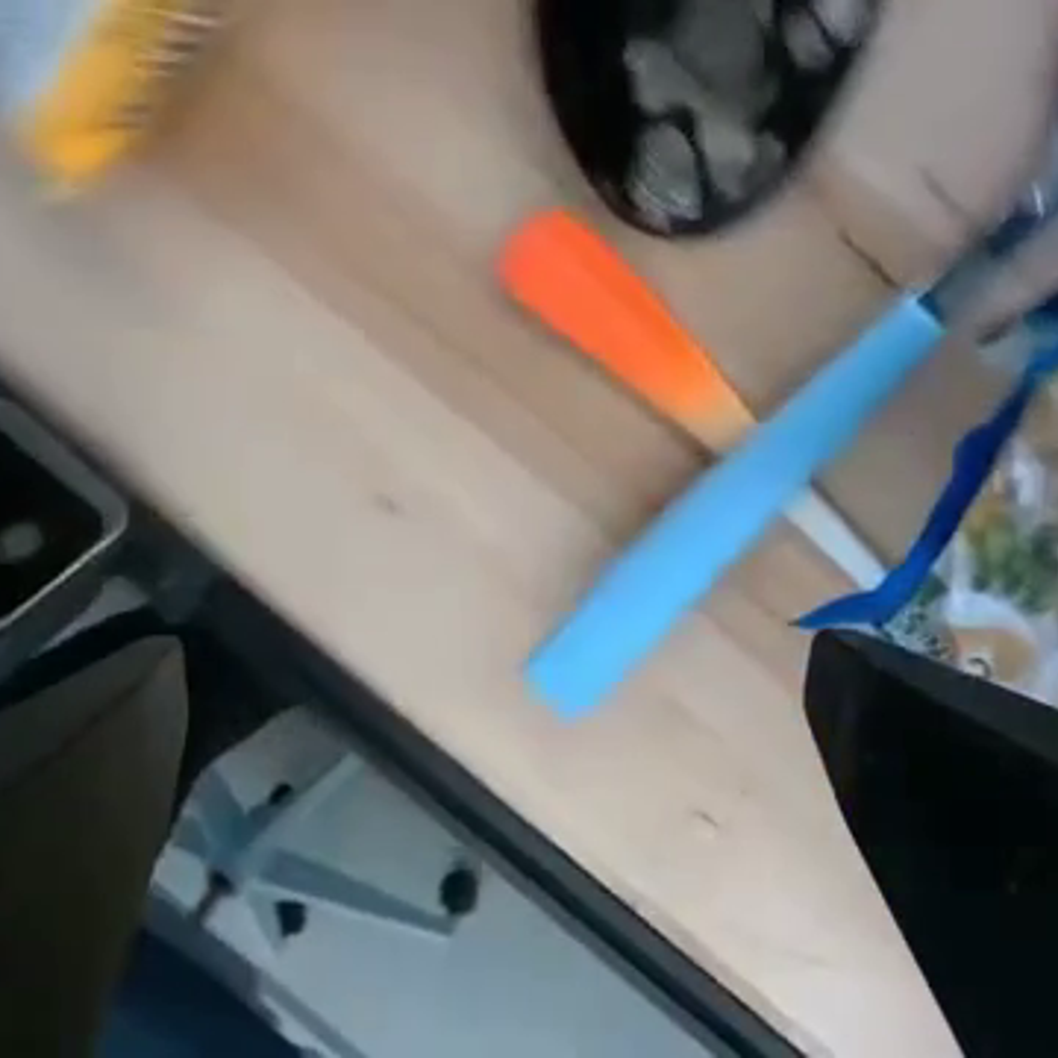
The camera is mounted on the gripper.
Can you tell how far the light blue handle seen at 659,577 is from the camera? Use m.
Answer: 0.162 m
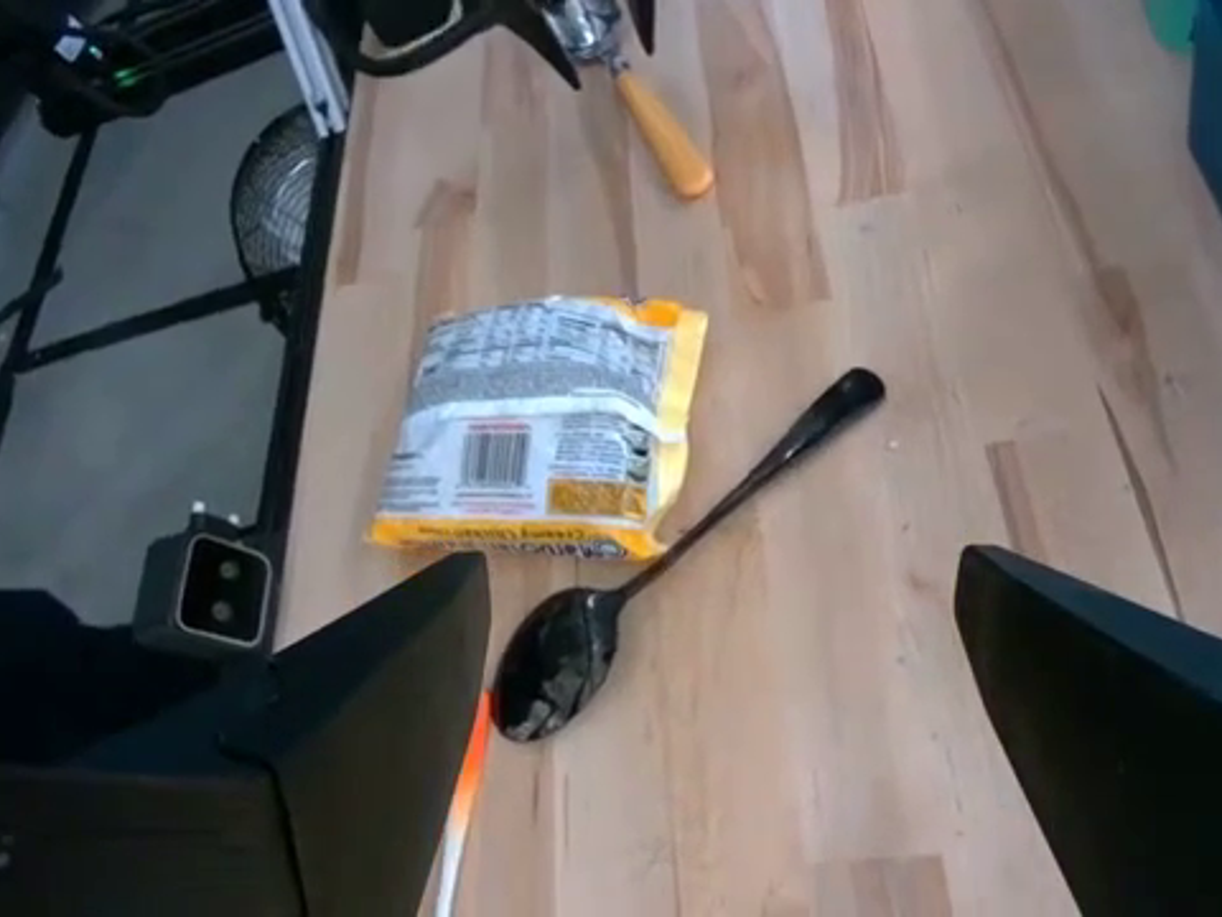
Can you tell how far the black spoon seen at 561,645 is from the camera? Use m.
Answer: 0.317 m
